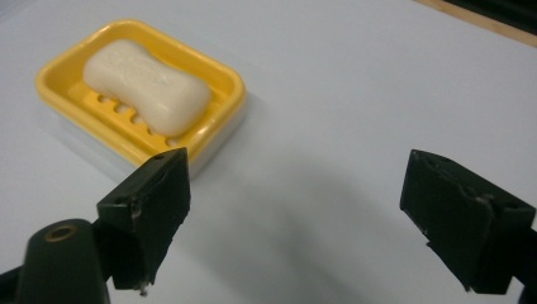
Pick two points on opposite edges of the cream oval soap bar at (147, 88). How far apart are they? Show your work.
Actual size ≈ 8.8 cm
Opposite edges: (92, 57), (198, 117)
Size in the image = sqrt((198 - 92)^2 + (117 - 57)^2) = 122 px
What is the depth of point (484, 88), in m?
0.26
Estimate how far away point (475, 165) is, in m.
0.22
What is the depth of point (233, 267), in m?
0.17
